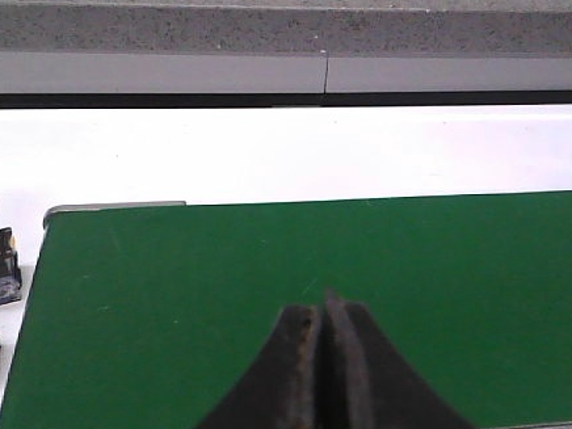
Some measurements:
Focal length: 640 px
**Question:** Compute the depth of point (x=467, y=3) in camera coordinates. [inches] Reply in plain English.
**Answer:** I'd estimate 20 in.

**Question:** What is the true 3D distance from point (x=564, y=129) to point (x=571, y=113)? [inches] Reply in plain English.
**Answer:** 1 in or so.

**Question:** Tell me the distance between the camera and point (x=528, y=25). [inches] Reply in plain English.
**Answer:** Roughly 20 in.

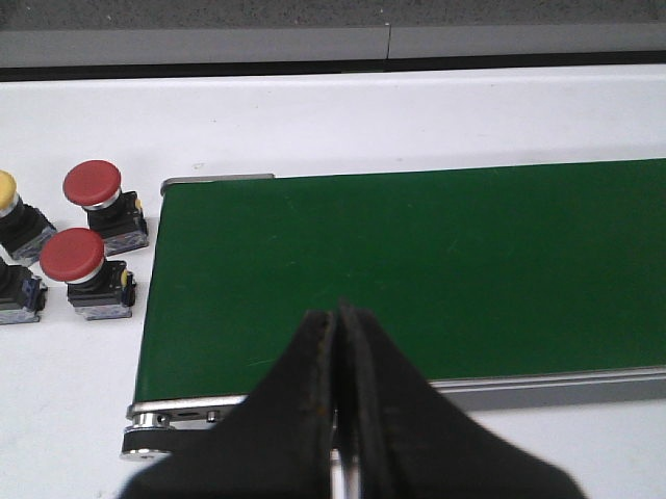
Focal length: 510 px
**Question:** Compute the depth of point (x=77, y=68) in camera coordinates. [inches] Reply in plain English.
**Answer:** I'd estimate 20 in.

**Question:** What is the true 3D distance from point (x=77, y=68) to point (x=368, y=271)? [inches] Reply in plain English.
**Answer:** 15 in or so.

**Question:** Tell me the distance between the camera and point (x=270, y=202). [inches] Reply in plain English.
**Answer:** Roughly 14 in.

